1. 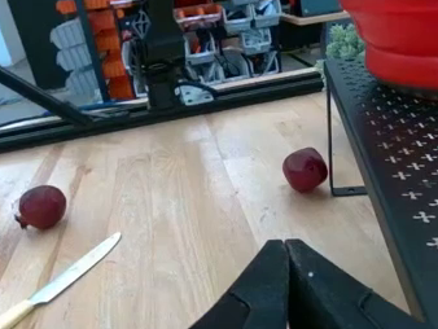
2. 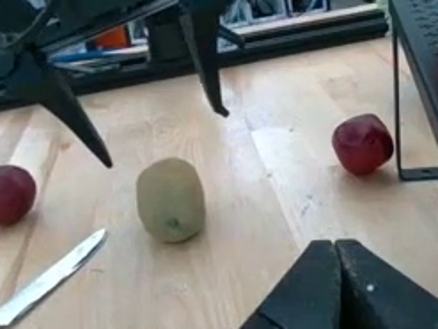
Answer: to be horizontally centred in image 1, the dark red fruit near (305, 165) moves left.
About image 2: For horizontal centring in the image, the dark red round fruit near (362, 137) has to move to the left.
